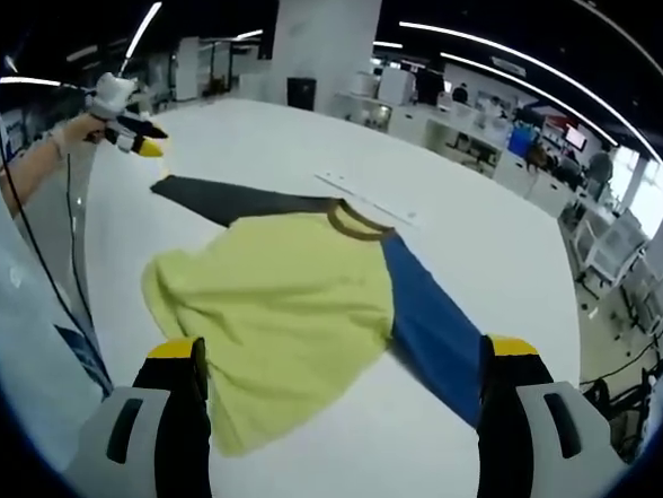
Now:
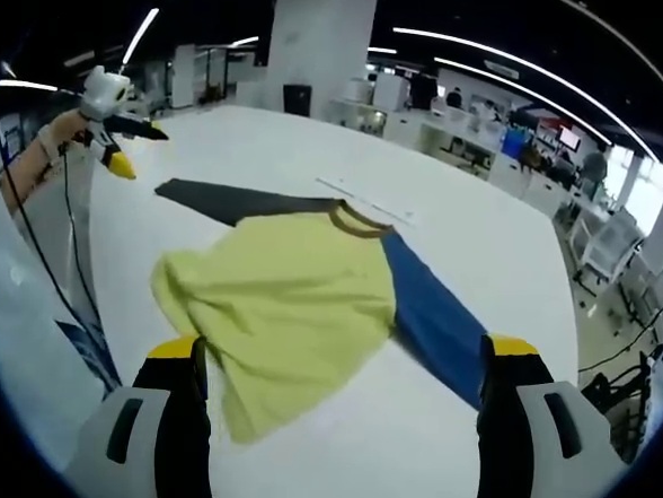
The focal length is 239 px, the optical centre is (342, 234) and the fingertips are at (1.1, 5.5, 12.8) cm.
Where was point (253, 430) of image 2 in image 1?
[241, 444]
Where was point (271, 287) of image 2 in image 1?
[263, 294]
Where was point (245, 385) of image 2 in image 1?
[232, 399]
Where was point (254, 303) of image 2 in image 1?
[245, 311]
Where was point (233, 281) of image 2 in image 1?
[224, 288]
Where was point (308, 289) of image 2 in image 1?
[302, 297]
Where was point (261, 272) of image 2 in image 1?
[252, 278]
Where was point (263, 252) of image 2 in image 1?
[256, 255]
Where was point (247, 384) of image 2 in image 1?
[234, 398]
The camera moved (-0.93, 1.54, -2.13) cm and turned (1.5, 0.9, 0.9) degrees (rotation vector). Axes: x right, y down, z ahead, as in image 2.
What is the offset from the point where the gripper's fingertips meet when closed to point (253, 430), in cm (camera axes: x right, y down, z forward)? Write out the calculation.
Match in image 1: (241, 444)
Lens distortion: too large to triangulate
Depth by eye ≈ 16.3 cm
Right of the camera ≈ -8.7 cm
Down from the camera ≈ 19.1 cm
From the fingertips = (right, down, depth) − fingertips = (-8.7, 19.1, 16.3) − (1.1, 5.5, 12.8) = (-9.8, 13.6, 3.5) cm
Between the fingers? no
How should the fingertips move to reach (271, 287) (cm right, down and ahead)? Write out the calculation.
Match in image 1: (263, 294)
Lens distortion: too large to triangulate
Depth by eye ≈ 30.0 cm
Right of the camera ≈ -9.4 cm
Down from the camera ≈ 6.9 cm
From the fingertips = (right, down, depth) − fingertips = (-9.4, 6.9, 30.0) − (1.1, 5.5, 12.8) = (-10.5, 1.4, 17.2) cm
Between the fingers? no
